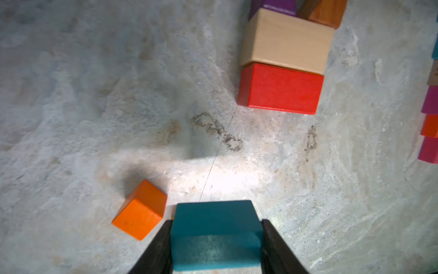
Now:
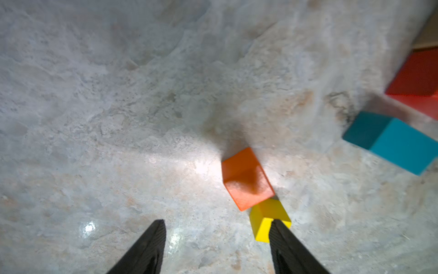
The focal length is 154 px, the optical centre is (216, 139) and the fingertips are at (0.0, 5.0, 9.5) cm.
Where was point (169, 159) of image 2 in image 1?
[77, 211]
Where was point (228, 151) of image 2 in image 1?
[127, 188]
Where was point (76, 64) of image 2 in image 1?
out of view
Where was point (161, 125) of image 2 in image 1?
[56, 186]
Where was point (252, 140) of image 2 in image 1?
[145, 172]
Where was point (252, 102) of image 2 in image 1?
[129, 143]
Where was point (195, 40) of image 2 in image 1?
[56, 110]
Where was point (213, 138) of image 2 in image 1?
[109, 181]
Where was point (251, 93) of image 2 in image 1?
[125, 137]
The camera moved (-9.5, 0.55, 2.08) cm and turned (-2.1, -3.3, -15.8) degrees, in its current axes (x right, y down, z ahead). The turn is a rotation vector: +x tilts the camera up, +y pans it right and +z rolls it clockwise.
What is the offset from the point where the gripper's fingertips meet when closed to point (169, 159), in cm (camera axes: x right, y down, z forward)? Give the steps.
Match in image 1: (77, 211)
Lens distortion: small
Corrected for the turn = (77, 211) rotated by (2.1, 3.3, 15.8) degrees = (81, 164)
Disparity in x = 81 - 169 = -88 px
Pixels from centre = 81 - 216 = -135 px
Depth = (focal length * move right - pixels from centre * move ahead) / disparity = (154 * (-9.5) - (-135) * 2.08) / (-88) = (-1463 - (-280.8)) / (-88) = -1182.2 / (-88) = 13.4 cm
Right of the camera = (x - centre x) * depth / focal length = (169 - 216) * 13.4 / 154 = -4.1 cm
Down from the camera = (y - centre y) * depth / focal length = (159 - 139) * 13.4 / 154 = 1.7 cm
From the fingertips = (right, down, depth) - fingertips = (-4.1, 1.7, 13.4) - (0.0, 5.0, 9.5) = (-4.1, -3.3, 3.9) cm
Between the fingers? no
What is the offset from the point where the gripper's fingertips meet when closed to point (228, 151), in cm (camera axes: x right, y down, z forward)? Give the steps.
Match in image 1: (127, 188)
Lens distortion: small
Corrected for the turn = (127, 188) rotated by (2.1, 3.3, 15.8) degrees = (130, 157)
Disparity in x = 130 - 228 = -98 px
Pixels from centre = 130 - 216 = -86 px
Depth = (focal length * move right - pixels from centre * move ahead) / disparity = (154 * (-9.5) - (-86) * 2.08) / (-98) = (-1463 - (-178.88)) / (-98) = -1284.12 / (-98) = 13.1 cm
Right of the camera = (x - centre x) * depth / focal length = (228 - 216) * 13.1 / 154 = 1.0 cm
Down from the camera = (y - centre y) * depth / focal length = (151 - 139) * 13.1 / 154 = 1.0 cm
From the fingertips = (right, down, depth) - fingertips = (1.0, 1.0, 13.1) - (0.0, 5.0, 9.5) = (1.0, -4.0, 3.6) cm
Between the fingers? no
